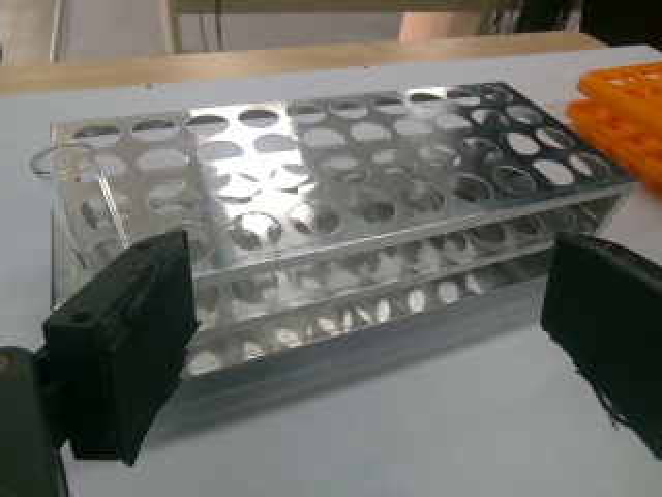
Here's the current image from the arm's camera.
The depth of pixel <557, 284> is 9.4 cm.
The depth of pixel <501, 199> is 18.7 cm.
The depth of pixel <644, 340> is 7.4 cm.
The depth of pixel <195, 235> is 15.2 cm.
The depth of pixel <445, 25> is 173.9 cm.
The depth of pixel <636, 48> is 55.7 cm.
From where the picture was taken, pixel <603, 189> is about 20.2 cm away.
